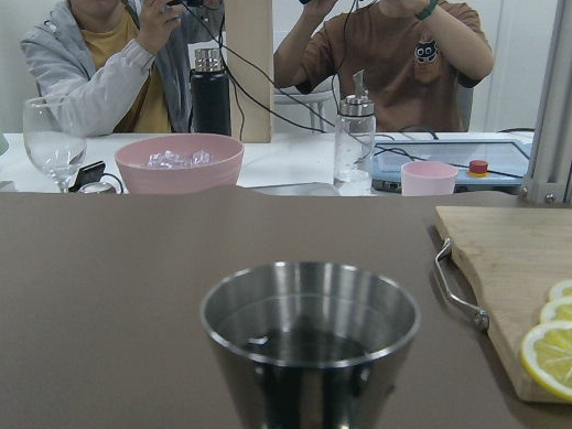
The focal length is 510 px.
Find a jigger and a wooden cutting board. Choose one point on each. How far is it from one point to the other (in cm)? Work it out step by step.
Jigger: at (311, 341), depth ~ 22.0 cm
Wooden cutting board: at (511, 253), depth ~ 39.8 cm
Offset in the image plane ~ 17.4 cm
Depth offset = 39.8 - 22.0 = 17.8 cm
Straight-line distance = sqrt(offset in the image plane**2 + depth offset**2) = sqrt(17.4**2 + 17.8**2) = 24.9 cm
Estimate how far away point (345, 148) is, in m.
0.761
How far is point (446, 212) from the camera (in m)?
0.477
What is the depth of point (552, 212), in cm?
47.2
